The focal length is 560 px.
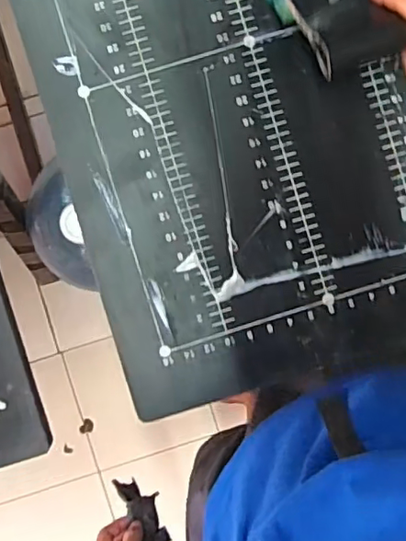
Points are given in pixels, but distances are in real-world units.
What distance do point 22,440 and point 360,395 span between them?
317mm

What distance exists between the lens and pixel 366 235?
1.724 feet

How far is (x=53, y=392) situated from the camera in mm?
1441

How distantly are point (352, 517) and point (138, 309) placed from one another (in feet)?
0.81

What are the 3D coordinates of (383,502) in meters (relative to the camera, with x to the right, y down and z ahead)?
(0.112, 0.141, 0.371)

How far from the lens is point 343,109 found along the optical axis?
0.51 metres

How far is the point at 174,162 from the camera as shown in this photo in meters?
0.51

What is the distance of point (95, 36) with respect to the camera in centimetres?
49.1

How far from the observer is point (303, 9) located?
0.45 m

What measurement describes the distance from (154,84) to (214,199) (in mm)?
119

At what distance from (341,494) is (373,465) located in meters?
0.03

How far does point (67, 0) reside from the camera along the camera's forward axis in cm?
48.6

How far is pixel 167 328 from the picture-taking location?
53.1cm

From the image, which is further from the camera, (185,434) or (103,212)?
(185,434)

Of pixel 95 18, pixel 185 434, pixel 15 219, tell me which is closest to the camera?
pixel 95 18

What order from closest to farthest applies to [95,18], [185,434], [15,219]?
[95,18]
[15,219]
[185,434]

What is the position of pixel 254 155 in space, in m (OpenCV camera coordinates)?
(0.048, -0.109, 0.512)

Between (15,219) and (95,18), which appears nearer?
(95,18)

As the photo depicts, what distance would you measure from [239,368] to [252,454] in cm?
9.5

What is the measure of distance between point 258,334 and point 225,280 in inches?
2.34

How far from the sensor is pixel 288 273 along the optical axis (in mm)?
528

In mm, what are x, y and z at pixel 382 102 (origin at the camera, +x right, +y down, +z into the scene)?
(167, -158, 509)
